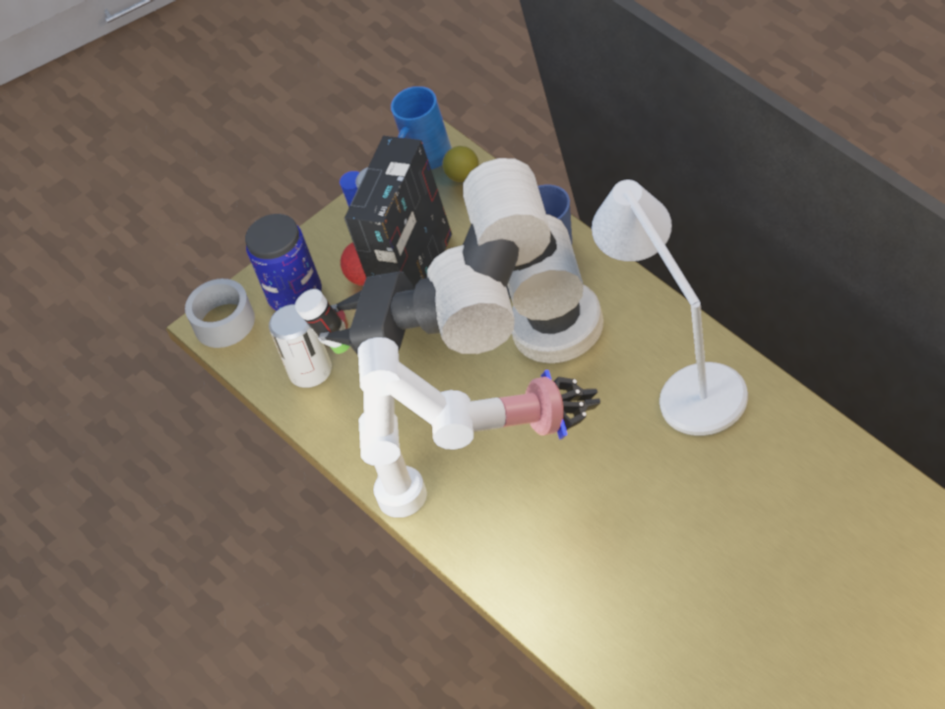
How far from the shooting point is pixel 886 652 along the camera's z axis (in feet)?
12.375

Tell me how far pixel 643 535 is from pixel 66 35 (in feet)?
7.756

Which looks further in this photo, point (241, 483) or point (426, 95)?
point (241, 483)

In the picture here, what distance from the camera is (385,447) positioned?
3.965 meters

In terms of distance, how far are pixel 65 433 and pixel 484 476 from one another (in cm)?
139.2

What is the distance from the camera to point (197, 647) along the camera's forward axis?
489.1 cm

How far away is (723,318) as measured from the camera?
15.505 feet

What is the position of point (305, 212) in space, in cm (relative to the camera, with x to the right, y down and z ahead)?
(-31.9, -27.2, 548.7)

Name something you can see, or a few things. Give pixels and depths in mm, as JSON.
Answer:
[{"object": "bottle", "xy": [320, 317], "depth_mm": 4102}, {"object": "can", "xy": [299, 348], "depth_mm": 4199}]

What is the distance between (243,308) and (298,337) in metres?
0.186

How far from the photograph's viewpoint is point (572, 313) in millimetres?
4179

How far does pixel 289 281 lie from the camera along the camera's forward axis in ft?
14.151

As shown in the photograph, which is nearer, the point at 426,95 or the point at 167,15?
the point at 426,95

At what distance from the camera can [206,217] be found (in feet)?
18.160

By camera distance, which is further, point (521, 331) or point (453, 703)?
point (453, 703)

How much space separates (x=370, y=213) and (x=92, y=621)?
1.162 m

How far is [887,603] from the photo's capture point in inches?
150.39

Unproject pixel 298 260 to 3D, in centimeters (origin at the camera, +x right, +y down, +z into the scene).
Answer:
(-26.0, -14.1, 429.8)
